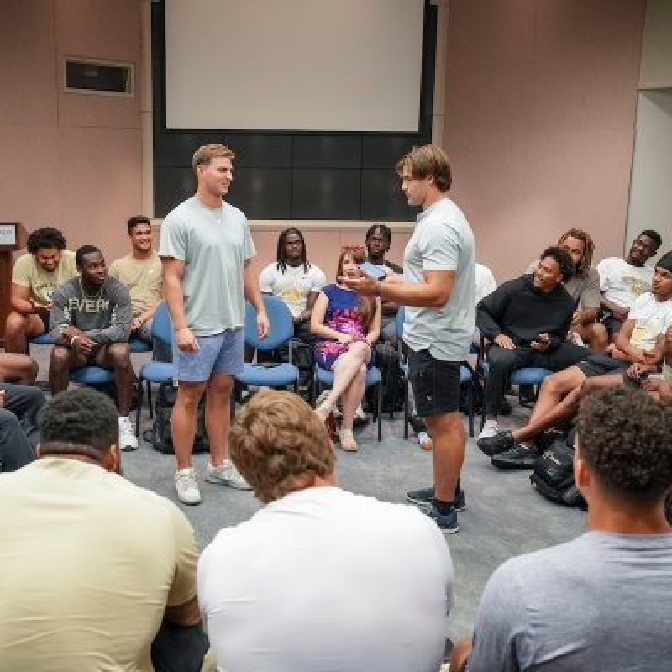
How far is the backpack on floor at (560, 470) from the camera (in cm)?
408.6
